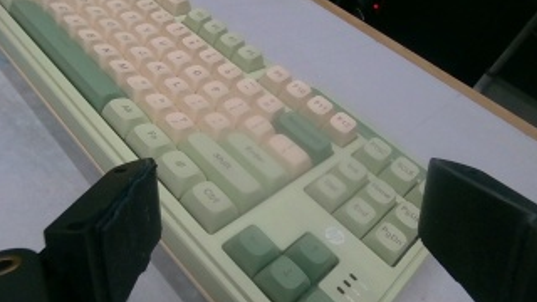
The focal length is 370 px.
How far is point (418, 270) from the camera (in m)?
0.209
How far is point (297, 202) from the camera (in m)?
0.185
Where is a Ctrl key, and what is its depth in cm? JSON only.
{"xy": [205, 200], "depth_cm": 16.4}
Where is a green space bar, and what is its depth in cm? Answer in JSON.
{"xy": [89, 79], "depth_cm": 20.2}
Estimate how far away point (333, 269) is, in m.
0.163
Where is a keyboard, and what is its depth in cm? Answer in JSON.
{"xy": [289, 187], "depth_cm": 19.1}
